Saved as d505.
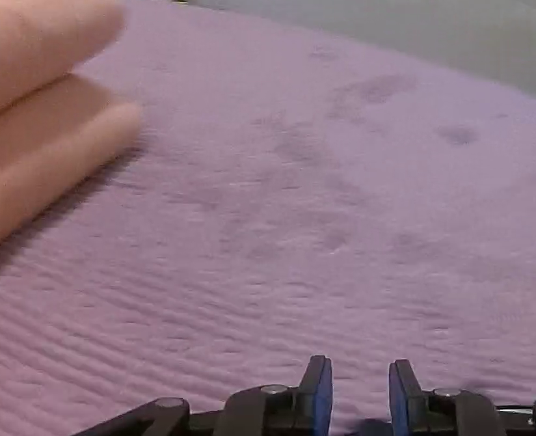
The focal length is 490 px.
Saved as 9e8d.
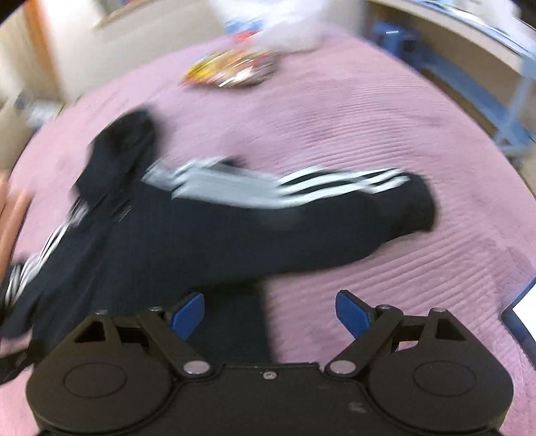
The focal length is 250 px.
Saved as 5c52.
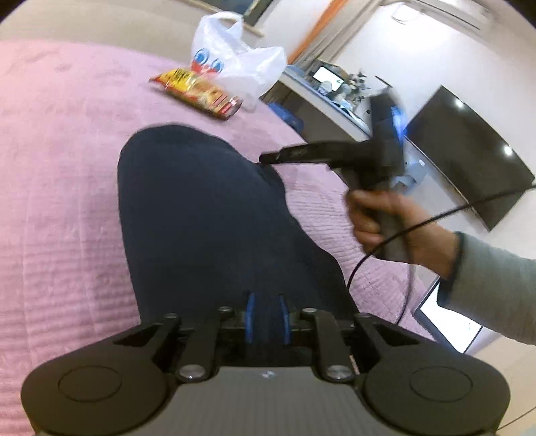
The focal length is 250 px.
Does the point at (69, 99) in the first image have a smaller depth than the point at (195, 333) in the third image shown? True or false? False.
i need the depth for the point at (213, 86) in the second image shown 57.3 cm.
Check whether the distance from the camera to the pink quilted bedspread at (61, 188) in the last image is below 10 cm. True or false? False.
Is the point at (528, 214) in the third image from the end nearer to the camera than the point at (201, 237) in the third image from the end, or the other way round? The point at (201, 237) in the third image from the end.
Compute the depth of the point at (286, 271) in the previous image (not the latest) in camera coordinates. 28.3 cm.
